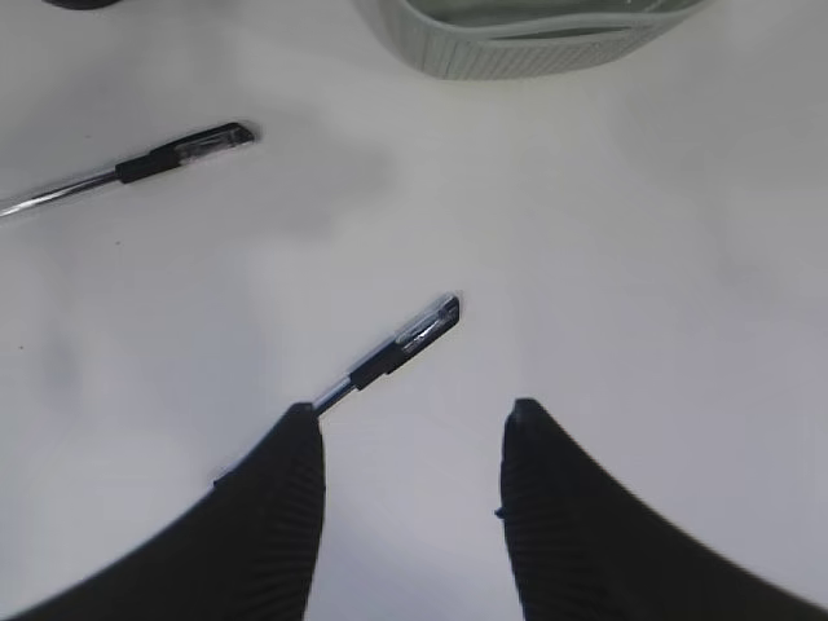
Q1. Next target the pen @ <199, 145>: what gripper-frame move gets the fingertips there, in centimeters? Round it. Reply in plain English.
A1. 10 cm left, 0 cm up and 23 cm forward in the gripper frame.

